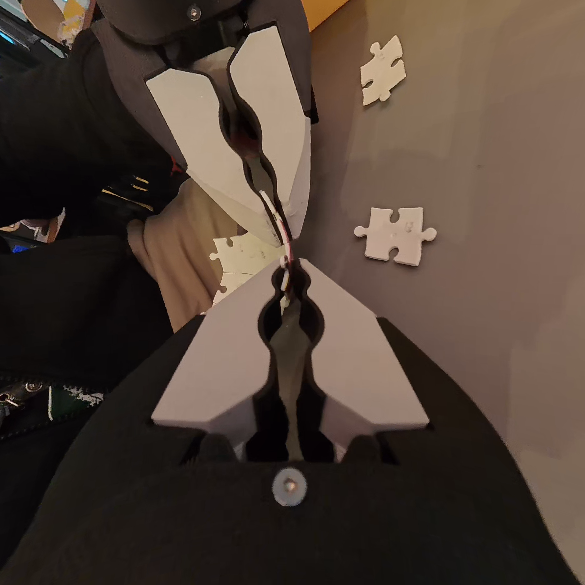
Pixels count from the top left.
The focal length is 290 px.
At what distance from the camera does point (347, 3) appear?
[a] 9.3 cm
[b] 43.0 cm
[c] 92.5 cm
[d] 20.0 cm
d
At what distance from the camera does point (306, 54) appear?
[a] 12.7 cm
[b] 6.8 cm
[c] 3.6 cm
a
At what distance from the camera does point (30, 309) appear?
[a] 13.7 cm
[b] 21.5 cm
b
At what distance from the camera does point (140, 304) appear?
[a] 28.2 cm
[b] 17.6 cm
a
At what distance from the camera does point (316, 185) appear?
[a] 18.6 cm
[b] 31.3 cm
a
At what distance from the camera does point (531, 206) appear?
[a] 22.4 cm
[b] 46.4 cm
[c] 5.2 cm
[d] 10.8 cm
d
